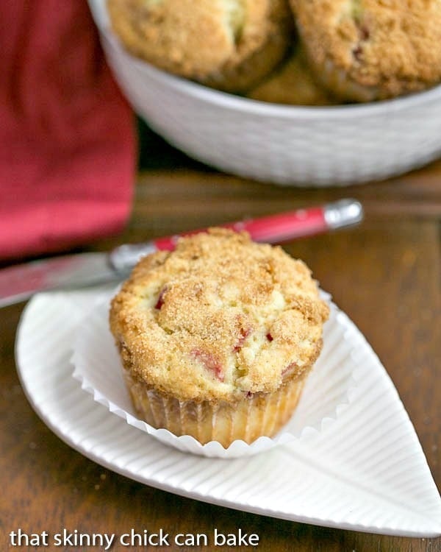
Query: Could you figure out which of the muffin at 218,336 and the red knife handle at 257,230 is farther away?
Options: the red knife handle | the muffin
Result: the red knife handle
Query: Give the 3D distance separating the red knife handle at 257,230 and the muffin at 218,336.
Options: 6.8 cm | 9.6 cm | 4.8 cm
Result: 9.6 cm
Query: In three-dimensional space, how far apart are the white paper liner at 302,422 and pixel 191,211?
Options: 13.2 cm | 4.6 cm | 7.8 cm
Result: 13.2 cm
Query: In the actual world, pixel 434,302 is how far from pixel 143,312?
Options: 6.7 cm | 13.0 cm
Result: 13.0 cm
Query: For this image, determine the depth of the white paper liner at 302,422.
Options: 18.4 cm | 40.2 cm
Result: 40.2 cm
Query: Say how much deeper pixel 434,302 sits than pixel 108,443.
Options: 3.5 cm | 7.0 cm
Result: 7.0 cm
